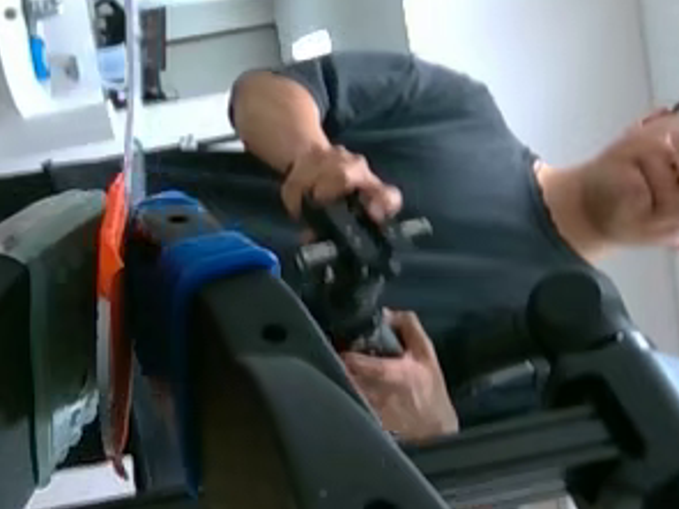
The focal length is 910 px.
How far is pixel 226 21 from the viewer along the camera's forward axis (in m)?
3.05

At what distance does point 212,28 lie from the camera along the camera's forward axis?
9.964 feet

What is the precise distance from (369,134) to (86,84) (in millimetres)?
1559

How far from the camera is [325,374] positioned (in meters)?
0.08

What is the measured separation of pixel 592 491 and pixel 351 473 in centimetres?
90.4

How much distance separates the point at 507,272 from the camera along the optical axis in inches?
43.42

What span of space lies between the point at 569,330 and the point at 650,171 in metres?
0.24

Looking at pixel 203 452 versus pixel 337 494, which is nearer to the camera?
pixel 337 494

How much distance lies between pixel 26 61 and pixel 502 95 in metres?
1.35

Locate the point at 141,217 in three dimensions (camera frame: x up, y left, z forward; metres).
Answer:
(0.004, 0.024, 0.108)

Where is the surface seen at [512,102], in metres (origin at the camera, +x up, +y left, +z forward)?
(0.442, -0.490, 2.682)

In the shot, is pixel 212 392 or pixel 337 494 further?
pixel 212 392

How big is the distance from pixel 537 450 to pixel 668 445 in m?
0.11

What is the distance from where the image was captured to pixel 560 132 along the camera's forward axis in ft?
8.91

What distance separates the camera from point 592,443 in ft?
2.98

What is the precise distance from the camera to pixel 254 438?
0.255ft

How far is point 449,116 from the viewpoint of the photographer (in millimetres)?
1166

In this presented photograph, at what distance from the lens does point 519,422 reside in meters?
0.92

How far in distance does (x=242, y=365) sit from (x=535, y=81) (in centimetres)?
271.6

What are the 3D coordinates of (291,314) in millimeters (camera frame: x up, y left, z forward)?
(-6, 5, 89)
